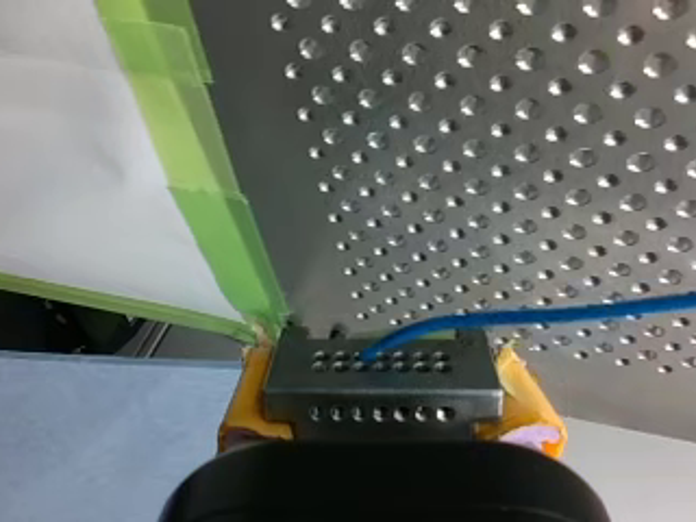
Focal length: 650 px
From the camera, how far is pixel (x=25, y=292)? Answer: 52.4 centimetres.
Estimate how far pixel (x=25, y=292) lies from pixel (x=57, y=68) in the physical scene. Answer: 27.3 centimetres.
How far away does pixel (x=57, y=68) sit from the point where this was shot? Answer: 30.7 centimetres.
